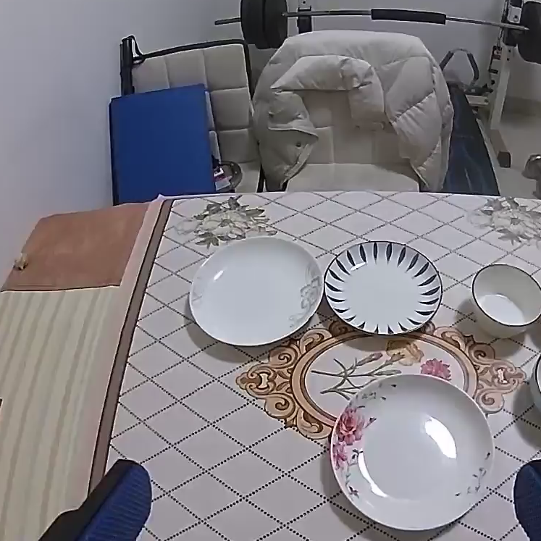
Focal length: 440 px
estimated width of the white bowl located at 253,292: 0.219 metres
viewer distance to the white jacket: 1.098 metres
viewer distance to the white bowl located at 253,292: 0.700 metres
